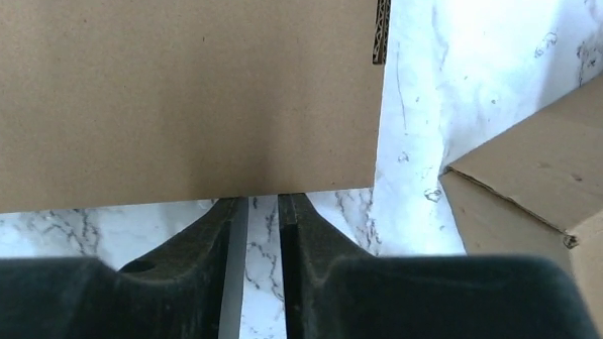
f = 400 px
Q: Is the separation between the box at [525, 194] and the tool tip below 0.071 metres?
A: no
